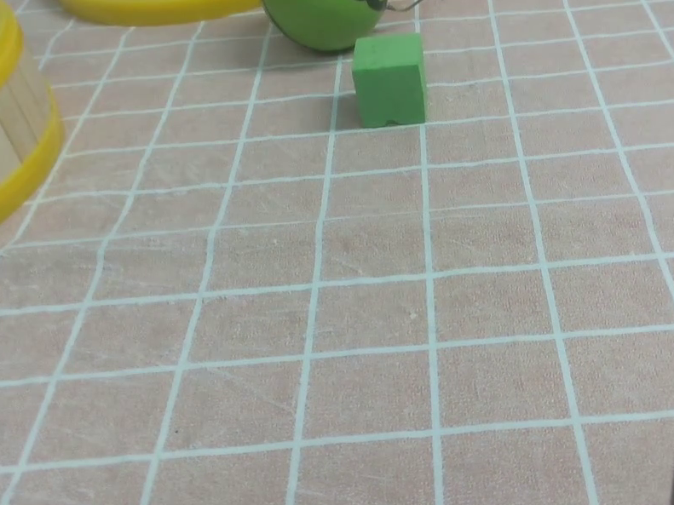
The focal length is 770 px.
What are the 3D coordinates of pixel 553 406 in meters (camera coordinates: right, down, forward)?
(0.075, 0.054, 0.262)

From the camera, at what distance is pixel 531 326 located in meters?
0.292

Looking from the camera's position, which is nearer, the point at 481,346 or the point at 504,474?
the point at 504,474

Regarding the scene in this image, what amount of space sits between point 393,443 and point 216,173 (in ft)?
0.637

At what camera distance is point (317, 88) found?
1.493 ft

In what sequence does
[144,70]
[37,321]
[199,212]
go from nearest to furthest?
[37,321], [199,212], [144,70]

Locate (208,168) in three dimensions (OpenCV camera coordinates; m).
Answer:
(-0.065, -0.043, 0.409)

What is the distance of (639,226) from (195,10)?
344 mm

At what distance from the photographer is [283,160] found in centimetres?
40.5

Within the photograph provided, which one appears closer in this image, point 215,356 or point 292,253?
point 215,356

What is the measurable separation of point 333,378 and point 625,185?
0.545 ft

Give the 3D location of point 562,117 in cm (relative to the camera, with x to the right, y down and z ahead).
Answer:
(11.8, -7.1, 39.7)

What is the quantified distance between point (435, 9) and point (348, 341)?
29.1 cm

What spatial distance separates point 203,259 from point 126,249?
3.9 cm

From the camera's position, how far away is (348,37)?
1.530ft

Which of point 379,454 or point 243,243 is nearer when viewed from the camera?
point 379,454

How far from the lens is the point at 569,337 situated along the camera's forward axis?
28.4 centimetres

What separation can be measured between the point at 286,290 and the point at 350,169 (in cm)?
8.8

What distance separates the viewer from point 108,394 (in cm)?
30.3

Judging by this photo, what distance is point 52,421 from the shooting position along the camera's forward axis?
29.8 centimetres

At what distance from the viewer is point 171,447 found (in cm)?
27.9

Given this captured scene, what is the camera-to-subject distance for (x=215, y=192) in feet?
1.288

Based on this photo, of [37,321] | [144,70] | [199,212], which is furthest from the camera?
[144,70]
